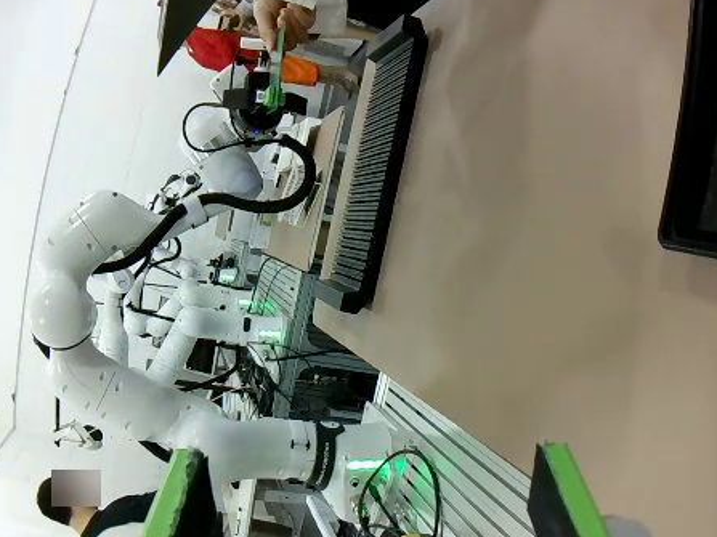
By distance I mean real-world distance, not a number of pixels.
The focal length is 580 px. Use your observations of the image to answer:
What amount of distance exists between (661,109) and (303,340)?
72.42 inches

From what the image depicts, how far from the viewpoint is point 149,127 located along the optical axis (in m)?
4.488

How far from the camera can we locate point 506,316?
538mm

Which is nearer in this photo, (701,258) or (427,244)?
(701,258)

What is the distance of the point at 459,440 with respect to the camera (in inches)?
33.21

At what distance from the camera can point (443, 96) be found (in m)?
0.778

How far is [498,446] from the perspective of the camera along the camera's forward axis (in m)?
0.500

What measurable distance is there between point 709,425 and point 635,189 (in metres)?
0.184

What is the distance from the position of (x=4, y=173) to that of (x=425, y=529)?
4.664 metres

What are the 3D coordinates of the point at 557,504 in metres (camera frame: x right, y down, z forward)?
(0.041, 0.048, 0.107)

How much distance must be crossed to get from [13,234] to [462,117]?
15.420 feet

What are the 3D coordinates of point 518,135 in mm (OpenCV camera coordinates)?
(166, -139, 578)

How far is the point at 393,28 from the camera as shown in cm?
91.7

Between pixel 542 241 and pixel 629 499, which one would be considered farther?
pixel 542 241

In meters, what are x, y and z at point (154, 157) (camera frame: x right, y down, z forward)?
(-1.682, -0.929, 4.550)

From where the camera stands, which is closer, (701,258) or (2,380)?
(701,258)

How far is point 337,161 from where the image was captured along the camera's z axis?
6.439 feet

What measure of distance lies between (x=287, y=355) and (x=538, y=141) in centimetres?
160.6

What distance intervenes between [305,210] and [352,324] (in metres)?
1.277

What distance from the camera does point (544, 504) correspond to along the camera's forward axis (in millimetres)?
114

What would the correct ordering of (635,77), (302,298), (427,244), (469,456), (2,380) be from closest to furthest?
(635,77) → (427,244) → (469,456) → (302,298) → (2,380)

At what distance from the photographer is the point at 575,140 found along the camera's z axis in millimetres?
484

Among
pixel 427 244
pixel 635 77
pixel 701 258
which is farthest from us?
pixel 427 244
